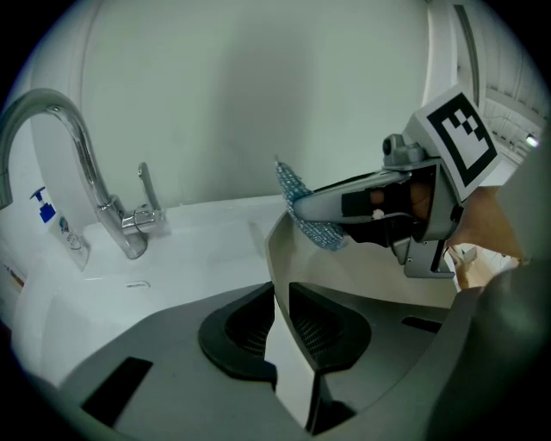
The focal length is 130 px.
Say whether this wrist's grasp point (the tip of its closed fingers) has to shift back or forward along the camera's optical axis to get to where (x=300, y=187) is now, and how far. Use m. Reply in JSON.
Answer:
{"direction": "forward", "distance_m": 0.024}

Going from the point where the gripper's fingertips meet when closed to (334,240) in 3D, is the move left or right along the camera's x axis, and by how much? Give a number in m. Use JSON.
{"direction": "right", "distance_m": 0.053}

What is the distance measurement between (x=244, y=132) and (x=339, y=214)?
306 mm

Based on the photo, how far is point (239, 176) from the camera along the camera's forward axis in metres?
0.340

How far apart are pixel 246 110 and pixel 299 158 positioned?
0.639 feet

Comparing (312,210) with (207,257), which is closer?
(312,210)

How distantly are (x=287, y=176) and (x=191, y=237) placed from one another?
20.3cm

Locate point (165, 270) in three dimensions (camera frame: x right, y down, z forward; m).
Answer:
(-0.184, 0.083, 0.167)

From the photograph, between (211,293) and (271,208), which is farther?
(271,208)

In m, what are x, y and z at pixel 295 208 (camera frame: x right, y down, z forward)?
(0.019, -0.012, 0.134)

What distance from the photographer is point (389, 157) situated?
0.099m

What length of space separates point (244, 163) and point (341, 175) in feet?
1.136

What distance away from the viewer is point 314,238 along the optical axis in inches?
5.56

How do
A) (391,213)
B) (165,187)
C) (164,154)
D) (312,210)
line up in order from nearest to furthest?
1. (391,213)
2. (312,210)
3. (164,154)
4. (165,187)

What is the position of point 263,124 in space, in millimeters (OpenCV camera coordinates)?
(-37, -238, 281)

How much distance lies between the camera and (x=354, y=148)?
0.390 m

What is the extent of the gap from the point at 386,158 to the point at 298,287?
151mm

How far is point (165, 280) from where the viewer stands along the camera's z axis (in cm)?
15.7

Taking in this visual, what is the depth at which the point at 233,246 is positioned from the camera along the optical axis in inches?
8.62

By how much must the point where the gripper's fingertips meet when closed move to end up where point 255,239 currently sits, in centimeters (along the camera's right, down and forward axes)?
(-5.0, -1.8, 12.7)

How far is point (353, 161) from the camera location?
420 millimetres

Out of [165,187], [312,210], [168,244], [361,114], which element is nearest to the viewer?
[312,210]

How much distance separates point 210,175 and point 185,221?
0.151 metres

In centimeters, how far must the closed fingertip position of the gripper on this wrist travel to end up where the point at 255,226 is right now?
16.0

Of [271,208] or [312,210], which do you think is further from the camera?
[271,208]

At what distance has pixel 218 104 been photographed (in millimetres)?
219

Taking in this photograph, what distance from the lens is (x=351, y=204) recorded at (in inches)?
3.65
